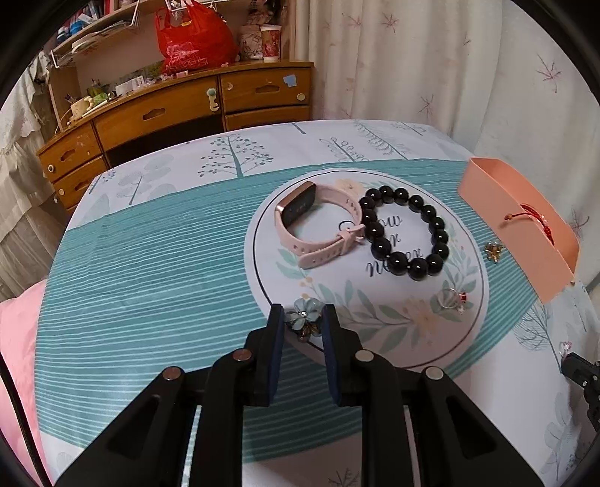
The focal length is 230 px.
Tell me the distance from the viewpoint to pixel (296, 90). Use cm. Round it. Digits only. 70
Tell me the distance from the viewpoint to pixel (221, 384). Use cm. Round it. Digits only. 6
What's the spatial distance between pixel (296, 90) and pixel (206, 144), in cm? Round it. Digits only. 63
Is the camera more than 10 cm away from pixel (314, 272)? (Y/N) Y
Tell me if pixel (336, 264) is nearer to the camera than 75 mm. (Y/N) N
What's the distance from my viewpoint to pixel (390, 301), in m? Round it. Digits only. 0.14
